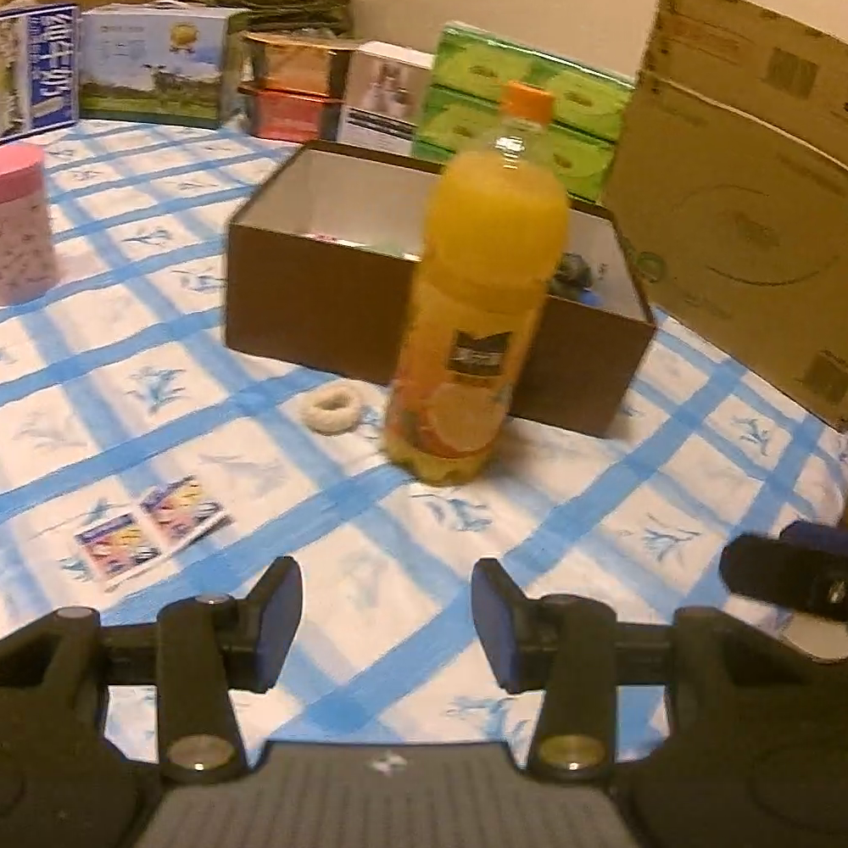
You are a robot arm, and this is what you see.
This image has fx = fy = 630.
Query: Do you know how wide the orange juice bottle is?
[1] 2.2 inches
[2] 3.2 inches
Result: 2
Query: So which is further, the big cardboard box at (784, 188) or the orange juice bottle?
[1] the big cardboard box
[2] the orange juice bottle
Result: 1
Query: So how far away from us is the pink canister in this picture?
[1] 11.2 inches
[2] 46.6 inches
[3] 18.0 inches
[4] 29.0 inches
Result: 3
